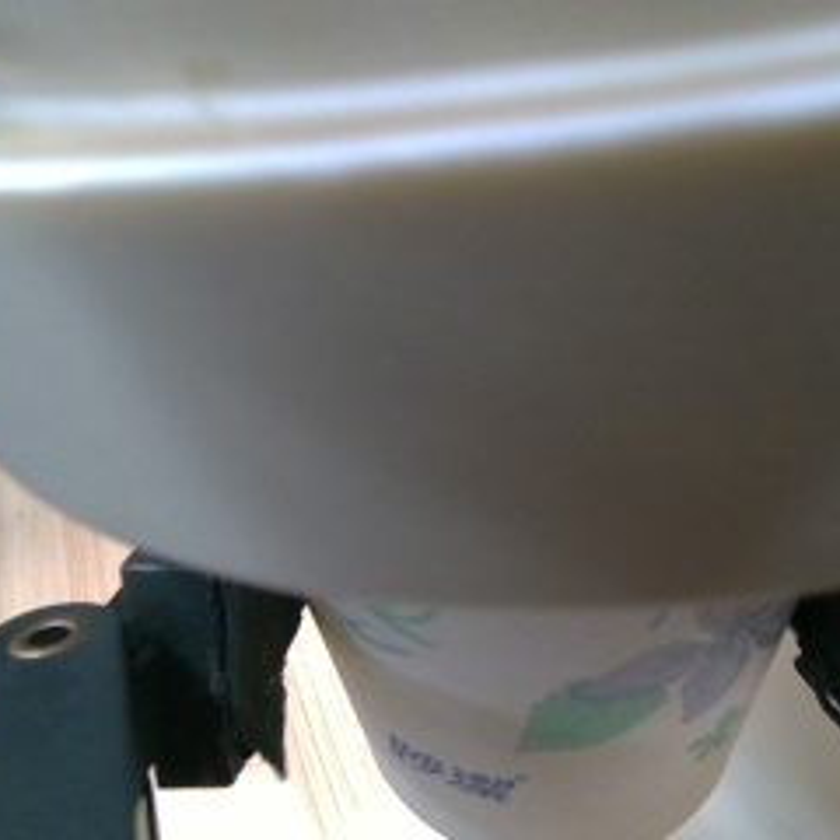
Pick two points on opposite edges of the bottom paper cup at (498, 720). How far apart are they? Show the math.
True size ≈ 4.1 cm
Endpoints: (363, 722), (744, 718)
Size in the image = √((744 - 363)² + (722 - 718)²) = 381 px
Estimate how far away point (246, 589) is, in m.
0.07
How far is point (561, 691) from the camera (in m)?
0.07
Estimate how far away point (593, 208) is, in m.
0.04
